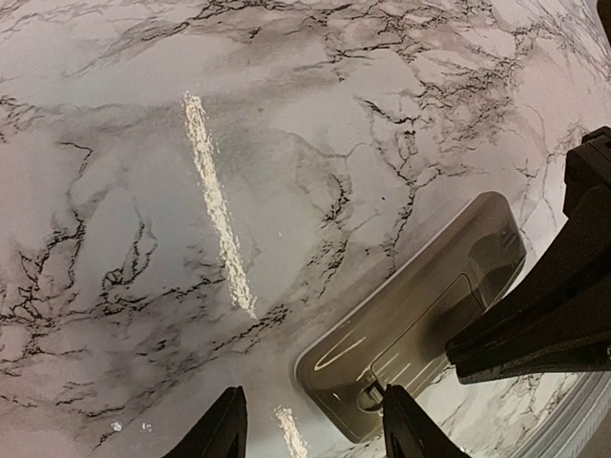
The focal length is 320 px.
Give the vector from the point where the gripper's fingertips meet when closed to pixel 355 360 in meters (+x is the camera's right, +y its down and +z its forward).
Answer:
(0.014, -0.009, 0.014)

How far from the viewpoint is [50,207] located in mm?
91

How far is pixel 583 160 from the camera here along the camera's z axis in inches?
3.31

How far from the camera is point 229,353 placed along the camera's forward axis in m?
0.11

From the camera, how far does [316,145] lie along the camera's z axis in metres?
0.13

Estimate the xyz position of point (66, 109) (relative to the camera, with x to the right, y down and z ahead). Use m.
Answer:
(-0.094, -0.049, 0.093)

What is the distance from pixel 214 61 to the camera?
4.47 inches

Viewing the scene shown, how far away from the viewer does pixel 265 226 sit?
0.388ft

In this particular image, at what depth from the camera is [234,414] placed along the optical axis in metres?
0.08

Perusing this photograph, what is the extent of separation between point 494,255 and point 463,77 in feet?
0.35

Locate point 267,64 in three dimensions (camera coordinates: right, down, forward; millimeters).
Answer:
(-18, -72, 121)

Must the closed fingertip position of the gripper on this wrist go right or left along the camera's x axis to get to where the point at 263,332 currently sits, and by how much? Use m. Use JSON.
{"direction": "left", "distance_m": 0.019}

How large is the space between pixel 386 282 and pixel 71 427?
14.3 cm

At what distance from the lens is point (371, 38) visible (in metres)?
0.14

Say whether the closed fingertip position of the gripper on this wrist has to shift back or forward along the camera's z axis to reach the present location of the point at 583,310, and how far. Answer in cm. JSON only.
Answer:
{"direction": "back", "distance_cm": 2.5}

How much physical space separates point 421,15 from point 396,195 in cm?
11.8

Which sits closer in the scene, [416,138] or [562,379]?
[416,138]

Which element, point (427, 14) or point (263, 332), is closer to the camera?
point (263, 332)

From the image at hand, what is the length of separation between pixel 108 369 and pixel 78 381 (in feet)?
0.05

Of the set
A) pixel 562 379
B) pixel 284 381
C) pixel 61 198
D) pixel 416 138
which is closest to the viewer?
pixel 61 198

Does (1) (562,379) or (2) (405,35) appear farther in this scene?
(1) (562,379)

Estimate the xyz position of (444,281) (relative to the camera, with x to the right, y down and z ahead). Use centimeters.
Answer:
(5.3, 1.8, 12.0)

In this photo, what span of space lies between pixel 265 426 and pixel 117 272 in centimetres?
8.2

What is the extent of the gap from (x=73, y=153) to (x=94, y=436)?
0.359 feet

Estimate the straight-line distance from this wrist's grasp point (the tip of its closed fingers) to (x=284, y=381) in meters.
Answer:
0.03

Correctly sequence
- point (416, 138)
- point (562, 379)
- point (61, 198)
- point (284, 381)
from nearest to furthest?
1. point (61, 198)
2. point (284, 381)
3. point (416, 138)
4. point (562, 379)

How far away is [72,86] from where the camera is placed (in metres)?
0.09
